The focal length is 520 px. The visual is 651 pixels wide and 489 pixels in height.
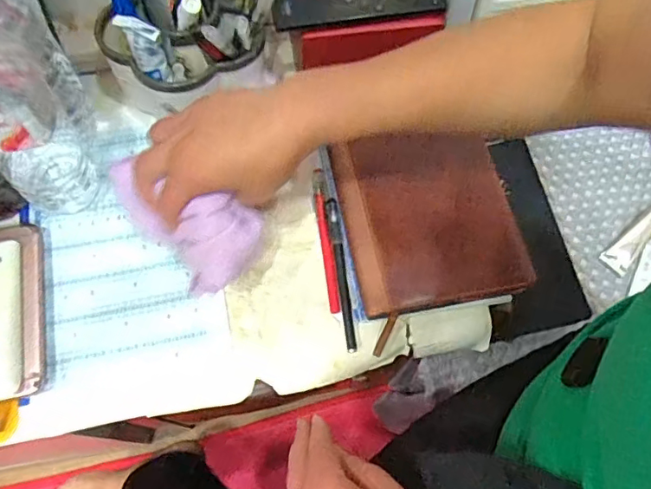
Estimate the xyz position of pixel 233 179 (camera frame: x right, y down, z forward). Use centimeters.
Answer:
(-6.6, -4.6, 37.0)

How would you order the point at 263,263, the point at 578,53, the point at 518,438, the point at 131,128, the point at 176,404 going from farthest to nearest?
the point at 131,128, the point at 263,263, the point at 176,404, the point at 518,438, the point at 578,53

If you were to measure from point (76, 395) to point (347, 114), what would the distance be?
12.52 inches

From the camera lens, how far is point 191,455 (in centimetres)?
73.0

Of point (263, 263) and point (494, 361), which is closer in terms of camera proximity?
point (263, 263)

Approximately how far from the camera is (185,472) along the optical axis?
71.3cm

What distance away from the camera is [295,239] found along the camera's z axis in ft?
1.615

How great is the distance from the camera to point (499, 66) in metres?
0.336

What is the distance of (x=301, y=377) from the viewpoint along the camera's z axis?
447 mm

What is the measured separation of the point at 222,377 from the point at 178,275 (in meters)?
0.101

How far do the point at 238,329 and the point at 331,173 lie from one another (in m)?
0.168

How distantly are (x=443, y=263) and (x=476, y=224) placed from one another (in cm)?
4.7

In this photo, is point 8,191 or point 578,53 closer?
point 578,53

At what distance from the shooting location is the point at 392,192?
469 mm

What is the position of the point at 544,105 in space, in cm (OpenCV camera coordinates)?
(14.3, -9.1, 34.1)

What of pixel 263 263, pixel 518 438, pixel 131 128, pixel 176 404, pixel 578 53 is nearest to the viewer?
pixel 578 53

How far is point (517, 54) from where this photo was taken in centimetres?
33.4

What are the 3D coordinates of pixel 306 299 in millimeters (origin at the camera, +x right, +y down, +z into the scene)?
(-17, 50, 469)

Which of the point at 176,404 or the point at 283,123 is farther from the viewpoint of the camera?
the point at 176,404

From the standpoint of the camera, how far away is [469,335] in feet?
1.551

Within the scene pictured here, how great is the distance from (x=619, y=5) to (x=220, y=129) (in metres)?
0.265

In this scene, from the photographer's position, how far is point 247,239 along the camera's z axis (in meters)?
0.410

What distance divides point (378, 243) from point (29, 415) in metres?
0.323
